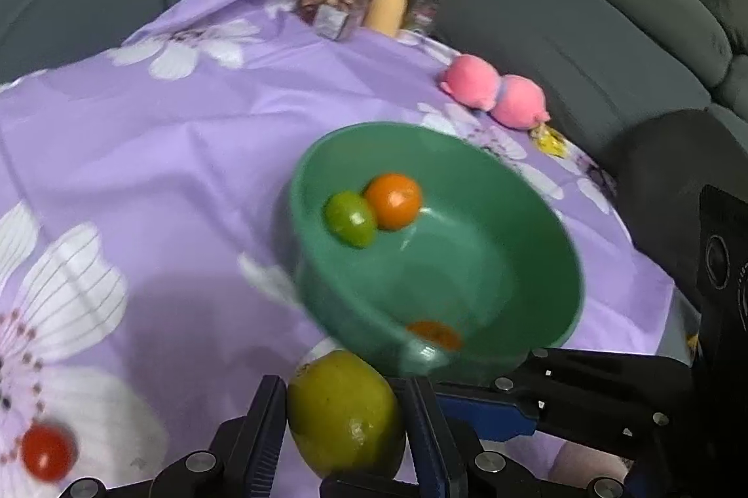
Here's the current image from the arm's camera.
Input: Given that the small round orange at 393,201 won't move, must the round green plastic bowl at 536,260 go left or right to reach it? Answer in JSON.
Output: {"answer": "left"}
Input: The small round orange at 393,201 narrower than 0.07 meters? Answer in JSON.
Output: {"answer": true}
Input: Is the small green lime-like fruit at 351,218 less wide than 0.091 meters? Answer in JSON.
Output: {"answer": true}
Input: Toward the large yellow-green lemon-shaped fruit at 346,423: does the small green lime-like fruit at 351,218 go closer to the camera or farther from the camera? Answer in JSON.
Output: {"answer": "closer"}
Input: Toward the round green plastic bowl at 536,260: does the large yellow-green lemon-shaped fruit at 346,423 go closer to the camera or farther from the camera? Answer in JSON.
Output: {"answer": "farther"}
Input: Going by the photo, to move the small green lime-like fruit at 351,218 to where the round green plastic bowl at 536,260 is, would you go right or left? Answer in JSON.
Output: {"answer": "right"}
